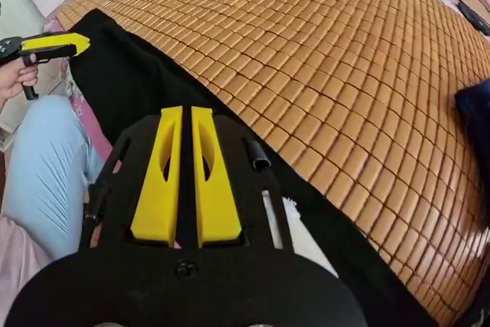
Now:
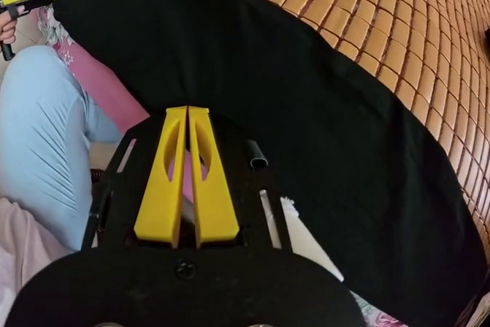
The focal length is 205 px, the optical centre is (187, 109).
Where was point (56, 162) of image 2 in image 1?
[57, 190]
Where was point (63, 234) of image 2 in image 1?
[52, 249]
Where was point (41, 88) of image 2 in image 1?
[55, 131]
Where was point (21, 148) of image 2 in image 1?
[31, 174]
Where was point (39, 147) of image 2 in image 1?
[45, 176]
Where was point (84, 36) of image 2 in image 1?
[92, 100]
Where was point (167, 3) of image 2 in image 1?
[152, 87]
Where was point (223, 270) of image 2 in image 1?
on the gripper
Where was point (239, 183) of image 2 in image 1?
on the gripper
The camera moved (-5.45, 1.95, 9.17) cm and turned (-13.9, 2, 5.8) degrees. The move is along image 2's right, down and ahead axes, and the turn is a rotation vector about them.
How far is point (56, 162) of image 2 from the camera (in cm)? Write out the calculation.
Match in image 1: (57, 190)
Lens distortion: too large to triangulate
Estimated depth: about 33.0 cm
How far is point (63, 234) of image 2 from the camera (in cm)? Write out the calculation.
Match in image 1: (52, 249)
Lens distortion: too large to triangulate
Estimated depth: about 31.0 cm
